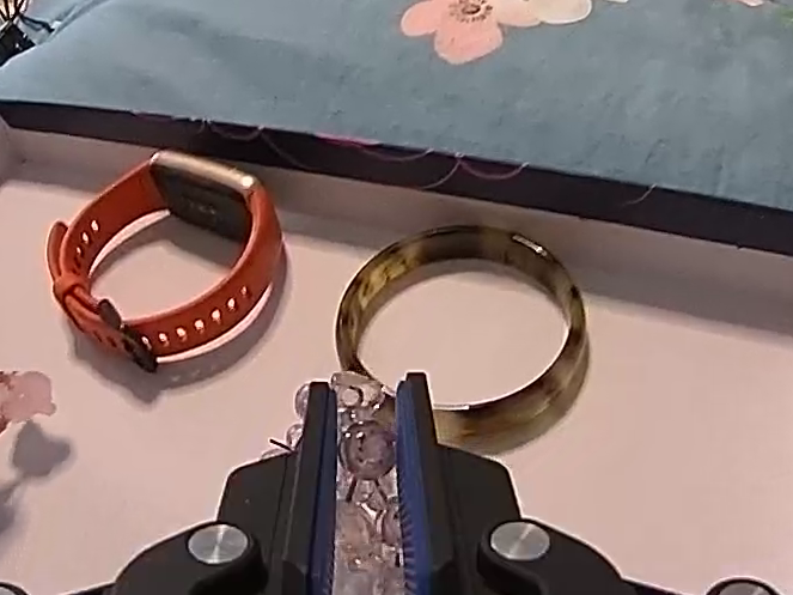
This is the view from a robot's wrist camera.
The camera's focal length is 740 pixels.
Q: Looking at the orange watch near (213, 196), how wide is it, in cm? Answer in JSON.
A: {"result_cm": 6.4}
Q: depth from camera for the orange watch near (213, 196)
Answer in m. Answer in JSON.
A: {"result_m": 0.208}
